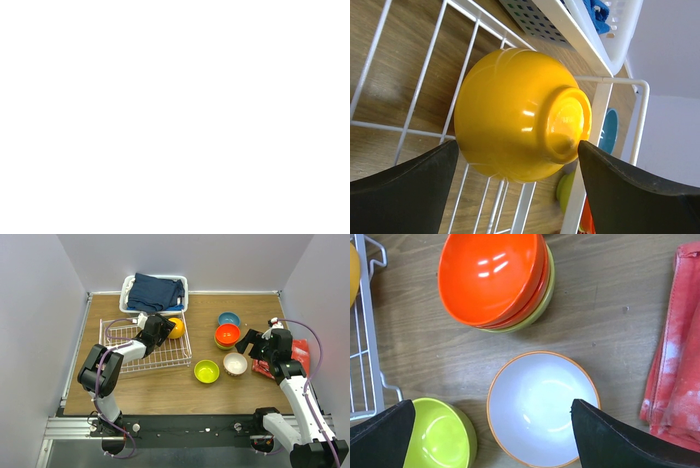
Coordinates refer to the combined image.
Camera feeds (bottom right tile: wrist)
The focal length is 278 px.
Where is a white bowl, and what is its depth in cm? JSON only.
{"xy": [543, 409], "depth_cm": 30.8}
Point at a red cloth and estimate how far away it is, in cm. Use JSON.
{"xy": [691, 340], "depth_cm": 21.7}
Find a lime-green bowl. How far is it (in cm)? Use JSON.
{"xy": [438, 446], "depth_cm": 36.3}
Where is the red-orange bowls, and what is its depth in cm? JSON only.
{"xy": [490, 262], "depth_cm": 26.8}
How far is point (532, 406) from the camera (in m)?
0.311
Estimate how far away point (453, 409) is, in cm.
30.9
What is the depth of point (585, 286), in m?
0.306
